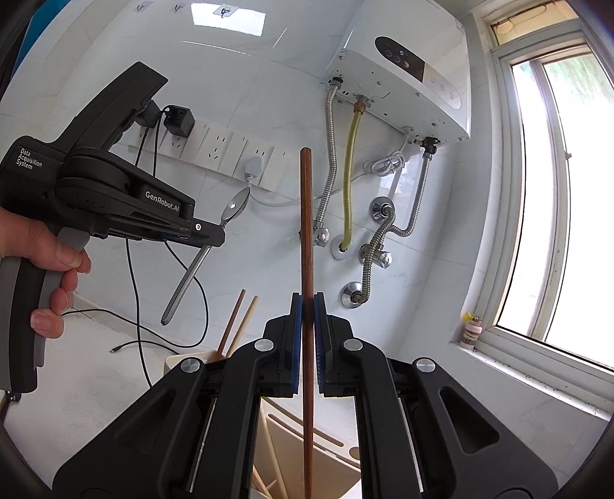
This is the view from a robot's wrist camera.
- Find the distance between the dark brown chopstick located at <307, 230> and the camera. Measure in inches. Leave out the unit.
= 5.2
- Can you estimate how far the dark brown chopstick located at <307, 230> is from the yellow hose located at <347, 176> (inches)? Leave out the unit.
= 13.7
- How far from the spot at <451, 123> is the spot at <396, 294> (inches)? Leave out the unit.
= 17.2
- Can you tell me which is farther away, the spot at <352, 374> or the spot at <196, 215>?
= spot at <196, 215>
